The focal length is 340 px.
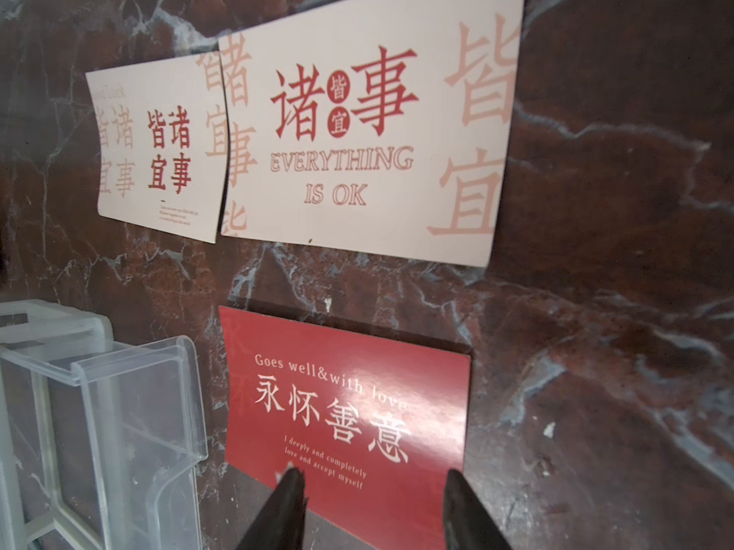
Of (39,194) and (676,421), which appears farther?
(39,194)

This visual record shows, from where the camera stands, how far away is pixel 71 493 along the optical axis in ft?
1.20

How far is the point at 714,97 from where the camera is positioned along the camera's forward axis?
0.09 meters

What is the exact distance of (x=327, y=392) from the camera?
0.560ft

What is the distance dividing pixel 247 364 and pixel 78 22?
27.5cm

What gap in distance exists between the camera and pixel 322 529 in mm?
181

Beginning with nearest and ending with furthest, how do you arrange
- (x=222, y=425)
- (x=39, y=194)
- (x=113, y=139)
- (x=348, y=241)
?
1. (x=348, y=241)
2. (x=222, y=425)
3. (x=113, y=139)
4. (x=39, y=194)

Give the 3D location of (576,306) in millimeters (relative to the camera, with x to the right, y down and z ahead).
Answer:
(70, 10, 113)

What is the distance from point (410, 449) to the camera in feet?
0.49

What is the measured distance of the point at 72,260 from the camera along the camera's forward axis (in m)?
0.31

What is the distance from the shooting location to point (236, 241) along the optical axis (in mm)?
197

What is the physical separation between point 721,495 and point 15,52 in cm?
55.4

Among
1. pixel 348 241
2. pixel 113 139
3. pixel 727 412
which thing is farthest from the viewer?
pixel 113 139

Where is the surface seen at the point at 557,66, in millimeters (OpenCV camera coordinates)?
(61, -62, 111)

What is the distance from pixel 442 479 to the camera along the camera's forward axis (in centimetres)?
14.2

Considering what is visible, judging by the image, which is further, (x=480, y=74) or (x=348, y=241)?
(x=348, y=241)

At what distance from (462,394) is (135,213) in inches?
9.47

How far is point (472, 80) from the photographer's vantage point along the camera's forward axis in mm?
124

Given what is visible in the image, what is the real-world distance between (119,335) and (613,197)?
0.33 meters

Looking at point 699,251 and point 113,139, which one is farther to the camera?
point 113,139

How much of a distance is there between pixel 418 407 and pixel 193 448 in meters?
0.17

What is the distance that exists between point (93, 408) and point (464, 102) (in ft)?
0.72

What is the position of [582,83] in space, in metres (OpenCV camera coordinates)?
(0.067, -0.055, 0.108)
